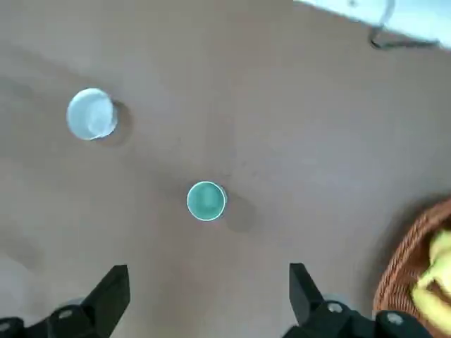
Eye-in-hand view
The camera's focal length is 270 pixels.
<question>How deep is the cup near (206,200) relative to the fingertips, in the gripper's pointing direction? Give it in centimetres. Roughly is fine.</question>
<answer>44 centimetres</answer>
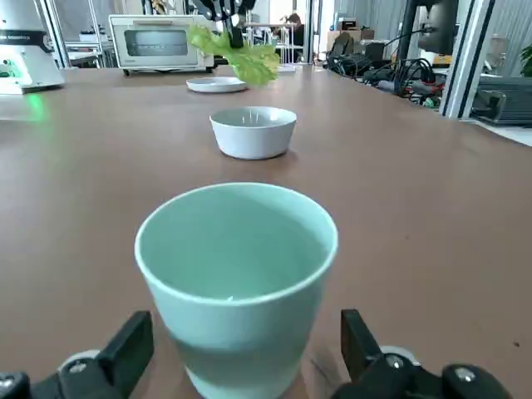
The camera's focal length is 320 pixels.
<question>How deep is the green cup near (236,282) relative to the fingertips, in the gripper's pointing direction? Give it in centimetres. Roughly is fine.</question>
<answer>2 centimetres</answer>
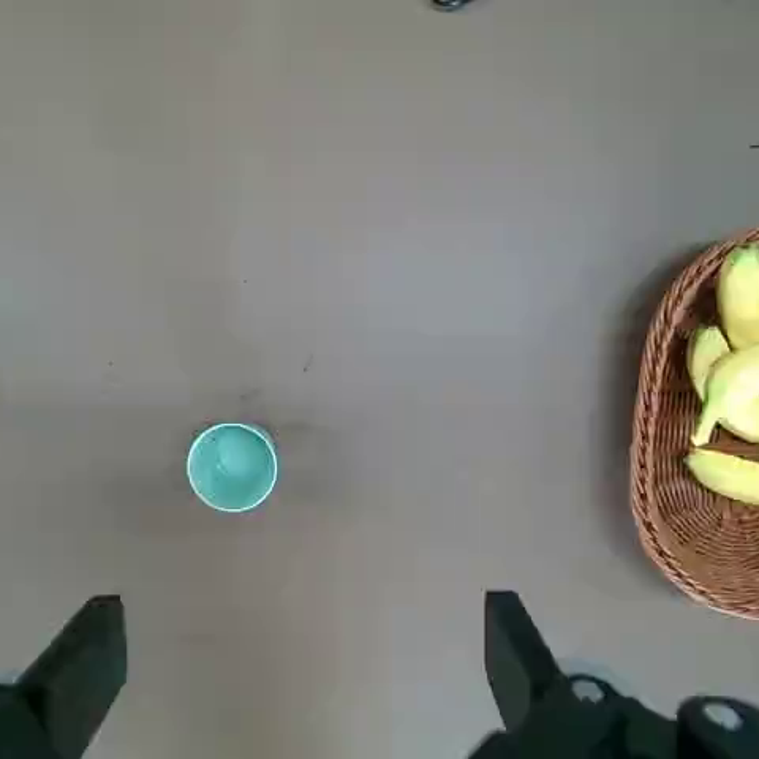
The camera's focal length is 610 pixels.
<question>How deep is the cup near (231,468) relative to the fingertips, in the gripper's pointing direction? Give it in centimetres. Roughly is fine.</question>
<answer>42 centimetres</answer>
